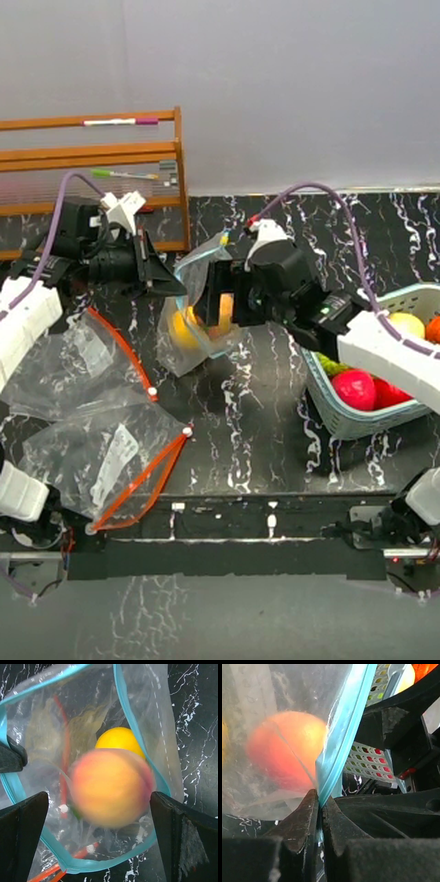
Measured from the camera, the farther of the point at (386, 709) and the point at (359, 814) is the point at (386, 709).
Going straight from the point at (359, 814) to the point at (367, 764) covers 245mm.
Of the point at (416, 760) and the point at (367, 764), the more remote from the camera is the point at (367, 764).
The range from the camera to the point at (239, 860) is 32mm.
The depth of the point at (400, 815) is 172mm.
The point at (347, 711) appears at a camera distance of 122mm.
